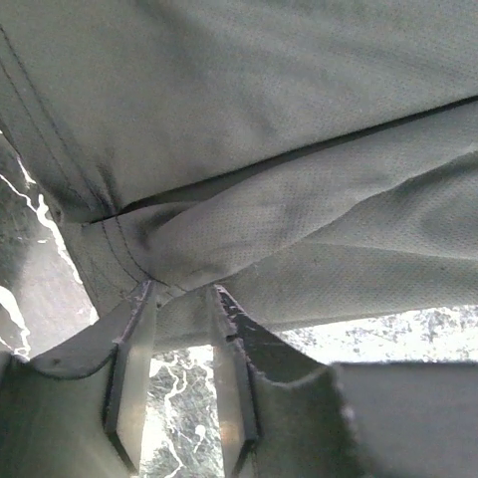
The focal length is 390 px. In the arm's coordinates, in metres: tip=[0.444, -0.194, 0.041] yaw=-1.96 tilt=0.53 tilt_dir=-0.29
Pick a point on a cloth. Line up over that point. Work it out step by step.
Cloth: at (297, 154)
Spot straight below the gripper: (183, 278)
Error right in the picture ≈ 0.044 m
Error up in the picture ≈ 0.051 m
Picture right, in the arm's axes = (cos(yaw), sin(yaw)) = (cos(-1.96), sin(-1.96)) = (-0.379, -0.925)
Picture up, in the arm's axes = (-sin(yaw), cos(yaw)) = (0.925, -0.379)
Move = error right * picture right + error up * picture up = 0.044 * (-0.379, -0.925) + 0.051 * (0.925, -0.379) = (0.030, -0.060) m
New position = tip + move = (0.444, -0.194) + (0.030, -0.060) = (0.474, -0.254) m
Distance to move = sqrt(0.030^2 + (-0.060)^2) = 0.067 m
Lined up already (within 0.02 m)? 0.067 >= 0.02, so no
